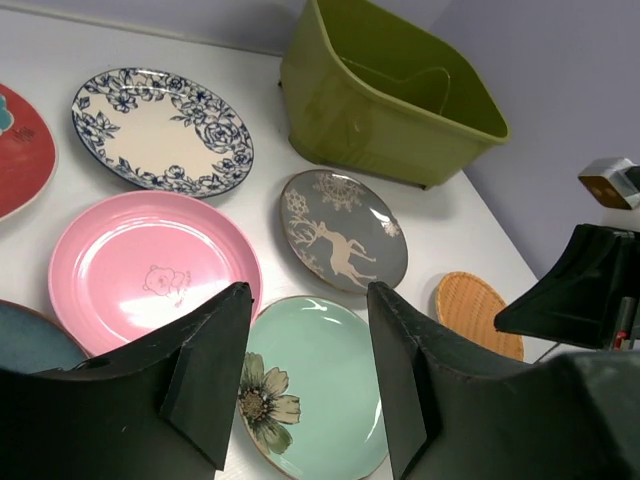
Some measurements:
Query: Say whether the arm needs to shift left or right to align with the bin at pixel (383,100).
Result: right
Query: How much further along its pointing direction must the tool tip go to reach the level of the bin in cm? Digits only.
Result: 38.0
